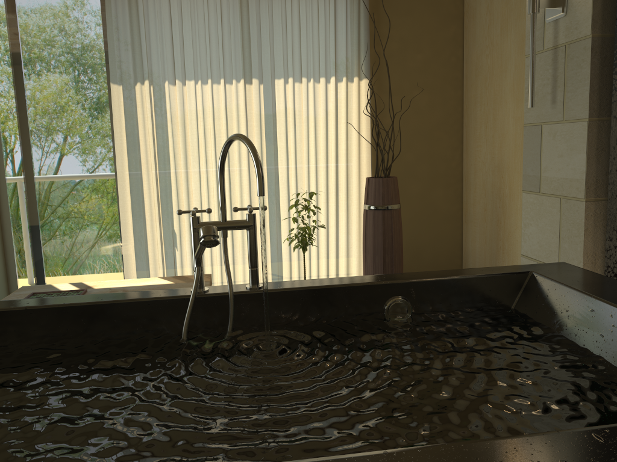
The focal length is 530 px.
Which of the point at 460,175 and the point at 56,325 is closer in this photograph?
the point at 56,325

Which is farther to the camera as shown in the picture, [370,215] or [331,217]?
[331,217]

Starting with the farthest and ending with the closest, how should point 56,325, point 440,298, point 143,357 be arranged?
1. point 440,298
2. point 56,325
3. point 143,357

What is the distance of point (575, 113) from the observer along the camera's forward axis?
6.94ft

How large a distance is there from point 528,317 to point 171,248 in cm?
263

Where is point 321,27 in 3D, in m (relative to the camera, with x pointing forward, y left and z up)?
(3.63, -0.09, 1.33)

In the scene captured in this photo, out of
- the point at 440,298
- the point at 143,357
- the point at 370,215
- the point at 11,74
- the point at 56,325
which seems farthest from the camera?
the point at 11,74

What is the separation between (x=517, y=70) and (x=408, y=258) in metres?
1.51

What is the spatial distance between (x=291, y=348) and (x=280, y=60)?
2.62 meters

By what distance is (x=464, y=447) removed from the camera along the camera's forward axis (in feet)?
2.40

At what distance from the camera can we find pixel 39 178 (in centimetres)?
370

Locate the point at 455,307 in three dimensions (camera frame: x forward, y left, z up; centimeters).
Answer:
(167, -46, -27)

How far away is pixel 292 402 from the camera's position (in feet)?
3.70

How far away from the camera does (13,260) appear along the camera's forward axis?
3.74 metres

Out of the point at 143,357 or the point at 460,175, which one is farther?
the point at 460,175

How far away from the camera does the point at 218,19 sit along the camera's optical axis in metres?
3.53

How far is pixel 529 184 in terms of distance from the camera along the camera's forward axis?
97.0 inches

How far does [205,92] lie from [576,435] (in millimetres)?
3231

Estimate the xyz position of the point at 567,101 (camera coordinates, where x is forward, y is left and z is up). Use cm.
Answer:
(216, -105, 49)

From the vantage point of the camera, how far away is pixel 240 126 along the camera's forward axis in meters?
3.64

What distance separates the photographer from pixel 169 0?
3461mm

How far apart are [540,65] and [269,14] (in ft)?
6.23

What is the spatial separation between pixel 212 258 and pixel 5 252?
1.45 meters
